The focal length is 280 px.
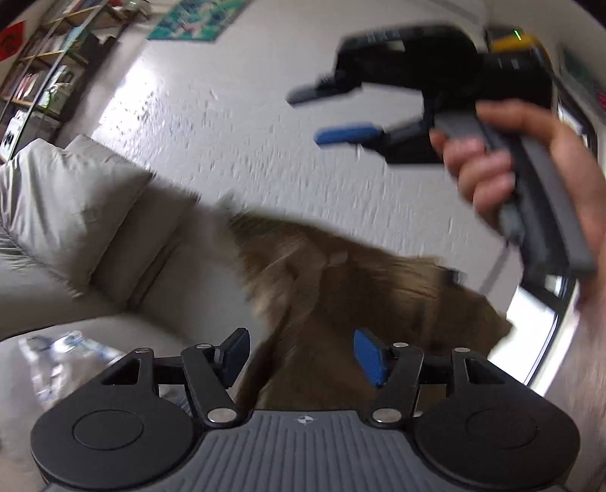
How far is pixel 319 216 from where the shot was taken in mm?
935

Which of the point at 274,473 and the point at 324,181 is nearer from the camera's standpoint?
the point at 274,473

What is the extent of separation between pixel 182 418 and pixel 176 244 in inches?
37.77

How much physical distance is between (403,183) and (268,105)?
58.9cm

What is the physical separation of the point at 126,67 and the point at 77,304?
1.358 m

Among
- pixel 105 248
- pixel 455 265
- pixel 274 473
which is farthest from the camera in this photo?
pixel 455 265

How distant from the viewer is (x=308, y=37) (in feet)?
3.058

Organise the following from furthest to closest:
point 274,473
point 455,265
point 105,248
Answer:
1. point 455,265
2. point 105,248
3. point 274,473

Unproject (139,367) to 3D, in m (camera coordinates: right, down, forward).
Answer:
(-0.055, 0.033, 0.078)

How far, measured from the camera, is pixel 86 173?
701 mm

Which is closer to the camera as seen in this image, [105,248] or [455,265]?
[105,248]

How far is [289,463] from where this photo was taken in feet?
0.149

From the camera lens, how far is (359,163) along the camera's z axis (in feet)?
3.027

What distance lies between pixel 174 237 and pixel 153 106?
667 millimetres

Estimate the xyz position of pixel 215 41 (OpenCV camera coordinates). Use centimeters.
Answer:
(-43.6, -108.9, 98.0)

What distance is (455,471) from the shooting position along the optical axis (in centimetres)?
3.8

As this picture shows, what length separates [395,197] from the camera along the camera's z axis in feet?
2.986

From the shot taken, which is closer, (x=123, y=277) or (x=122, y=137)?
(x=123, y=277)

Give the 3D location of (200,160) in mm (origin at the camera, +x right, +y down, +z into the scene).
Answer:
(-408, -411, 978)

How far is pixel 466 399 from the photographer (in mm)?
61

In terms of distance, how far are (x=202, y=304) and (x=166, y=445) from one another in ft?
2.788

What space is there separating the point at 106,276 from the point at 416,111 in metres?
1.238

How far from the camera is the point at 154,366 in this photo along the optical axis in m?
0.083
